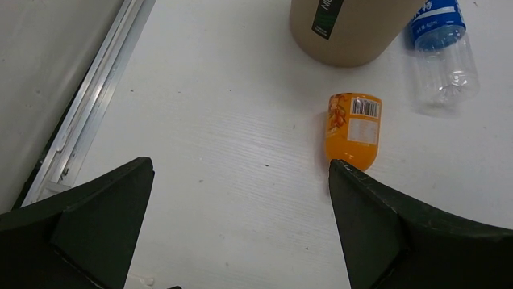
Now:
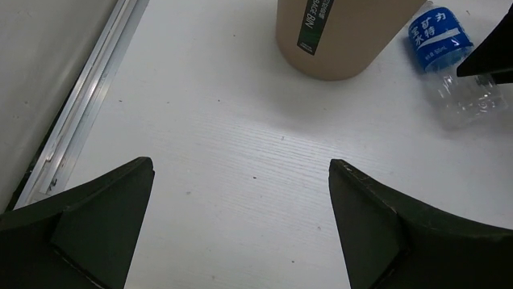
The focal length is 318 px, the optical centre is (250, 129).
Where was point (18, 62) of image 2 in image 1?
[31, 50]
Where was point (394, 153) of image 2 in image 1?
[407, 141]
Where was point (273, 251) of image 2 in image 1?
[287, 238]
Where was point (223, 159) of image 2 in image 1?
[236, 147]
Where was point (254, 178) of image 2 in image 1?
[266, 165]
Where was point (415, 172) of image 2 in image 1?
[429, 159]
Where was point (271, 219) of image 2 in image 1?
[285, 207]
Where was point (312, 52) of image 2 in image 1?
[326, 37]
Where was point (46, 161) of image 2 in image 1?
[57, 152]
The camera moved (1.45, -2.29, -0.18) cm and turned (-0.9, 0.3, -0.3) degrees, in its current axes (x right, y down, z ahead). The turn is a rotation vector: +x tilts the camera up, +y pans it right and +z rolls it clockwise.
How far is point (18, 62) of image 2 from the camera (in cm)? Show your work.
In image 1: (31, 50)
Lens distortion: small
Without the rotation = (31, 50) rotated by (0.9, -0.3, 0.3) degrees = (28, 43)
Parallax in y = 43 - 62 = -19 px
Pixels from centre = 43 - 129 = -86 px
Depth = (focal length * move down - pixels from centre * move ahead) / parallax = (318 * (-2.29) - (-86) * (-0.18)) / (-19) = (-728.22 - 15.48) / (-19) = -743.7 / (-19) = 39.1 cm
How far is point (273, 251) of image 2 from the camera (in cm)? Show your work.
In image 1: (287, 238)
Lens distortion: small
Without the rotation = (287, 238) rotated by (0.9, -0.3, 0.3) degrees = (285, 233)
Parallax in y = 233 - 251 = -18 px
Pixels from centre = 233 - 129 = 104 px
Depth = (focal length * move down - pixels from centre * move ahead) / parallax = (318 * (-2.29) - 104 * (-0.18)) / (-18) = (-728.22 - (-18.72)) / (-18) = -709.5 / (-18) = 39.4 cm
